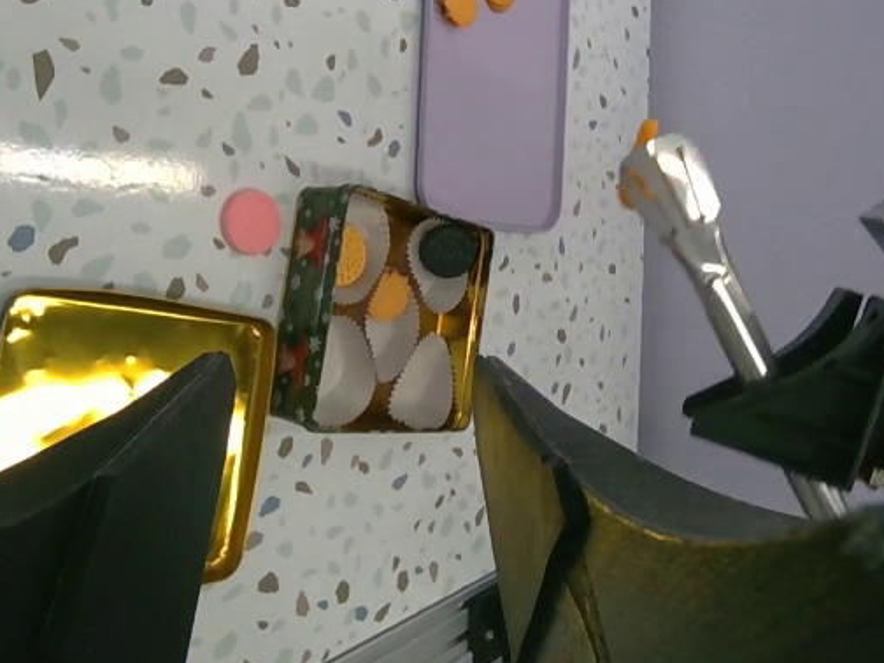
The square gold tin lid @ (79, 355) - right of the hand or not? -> No
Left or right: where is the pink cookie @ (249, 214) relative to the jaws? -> Left
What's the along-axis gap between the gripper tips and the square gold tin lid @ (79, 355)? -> About 13 cm
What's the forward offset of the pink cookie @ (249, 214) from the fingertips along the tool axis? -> About 25 cm
